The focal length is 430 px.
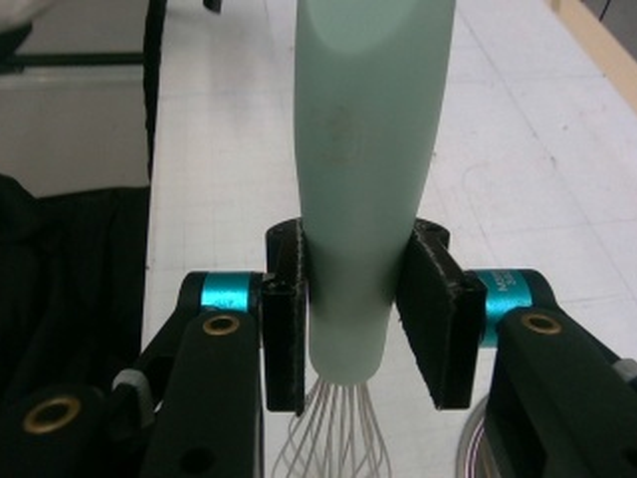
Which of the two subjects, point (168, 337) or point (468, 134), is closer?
point (168, 337)

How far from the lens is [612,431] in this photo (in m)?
0.05

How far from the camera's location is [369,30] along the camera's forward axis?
6.3cm

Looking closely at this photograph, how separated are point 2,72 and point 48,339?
137.3cm

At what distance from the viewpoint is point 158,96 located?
0.43m

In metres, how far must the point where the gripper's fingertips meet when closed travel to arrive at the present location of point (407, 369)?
0.21

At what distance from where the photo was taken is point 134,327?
1.421 feet

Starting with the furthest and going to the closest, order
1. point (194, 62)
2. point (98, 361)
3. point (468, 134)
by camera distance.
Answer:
point (194, 62) → point (468, 134) → point (98, 361)

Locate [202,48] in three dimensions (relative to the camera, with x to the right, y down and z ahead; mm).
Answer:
(-130, -212, 478)

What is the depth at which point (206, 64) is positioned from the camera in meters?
0.46

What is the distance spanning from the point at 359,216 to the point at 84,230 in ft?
1.51

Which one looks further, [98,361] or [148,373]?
[98,361]

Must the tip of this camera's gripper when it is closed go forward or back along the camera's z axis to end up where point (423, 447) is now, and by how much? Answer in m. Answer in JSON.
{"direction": "forward", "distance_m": 0.157}

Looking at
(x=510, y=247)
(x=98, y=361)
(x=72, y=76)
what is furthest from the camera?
(x=72, y=76)

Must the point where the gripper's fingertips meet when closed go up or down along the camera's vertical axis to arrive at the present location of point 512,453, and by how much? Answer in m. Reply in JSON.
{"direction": "down", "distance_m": 0.026}

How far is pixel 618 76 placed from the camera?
51.1cm

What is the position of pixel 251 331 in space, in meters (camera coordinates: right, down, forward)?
(-0.010, 0.014, 0.067)

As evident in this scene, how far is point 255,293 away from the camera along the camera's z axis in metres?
0.08

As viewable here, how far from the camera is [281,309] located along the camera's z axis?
76 millimetres

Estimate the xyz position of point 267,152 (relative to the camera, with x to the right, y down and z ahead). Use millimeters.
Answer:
(-47, -80, 397)

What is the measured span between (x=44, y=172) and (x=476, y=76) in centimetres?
111.7

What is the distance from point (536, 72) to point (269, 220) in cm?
37.2

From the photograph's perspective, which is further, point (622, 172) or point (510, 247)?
point (622, 172)

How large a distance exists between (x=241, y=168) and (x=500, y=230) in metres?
0.23

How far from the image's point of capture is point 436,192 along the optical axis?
15.25 inches

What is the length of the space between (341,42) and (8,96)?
1.59 meters

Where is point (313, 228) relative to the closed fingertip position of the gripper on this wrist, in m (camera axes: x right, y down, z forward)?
(-0.007, -0.009, -0.024)
